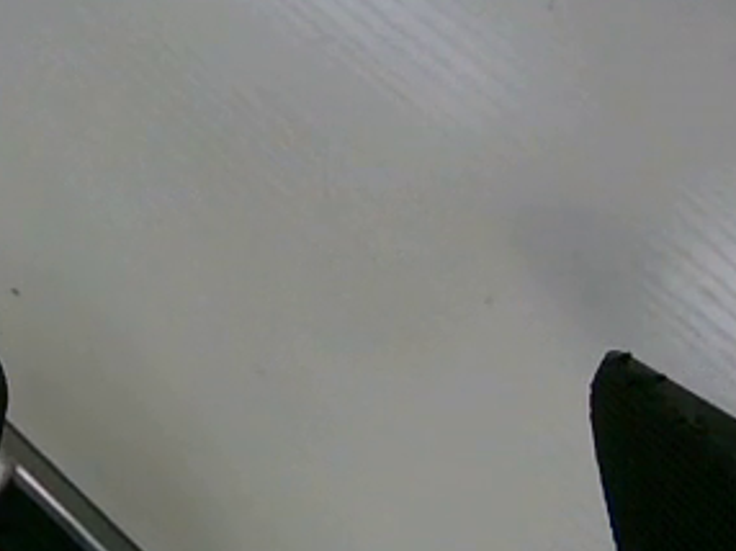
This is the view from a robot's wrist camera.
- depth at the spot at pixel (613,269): 24.8 centimeters
